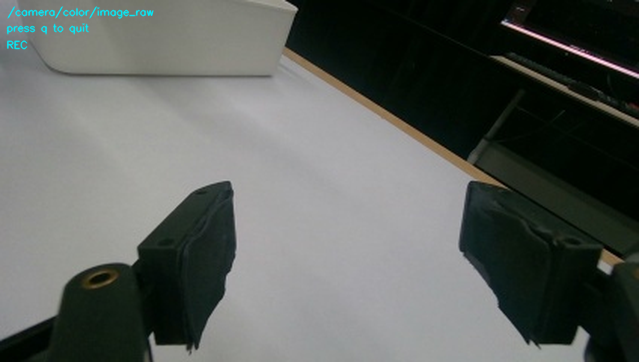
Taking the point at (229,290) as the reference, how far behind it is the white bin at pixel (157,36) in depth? 13.9 centimetres
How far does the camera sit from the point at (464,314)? 23.1 centimetres
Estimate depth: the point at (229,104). 36.2 centimetres
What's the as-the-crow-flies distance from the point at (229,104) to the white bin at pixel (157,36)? 9.4 centimetres
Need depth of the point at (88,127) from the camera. 25.2 centimetres
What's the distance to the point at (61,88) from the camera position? 28.1 centimetres
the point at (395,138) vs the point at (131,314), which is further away The point at (395,138)
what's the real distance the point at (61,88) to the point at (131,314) 31.6 centimetres
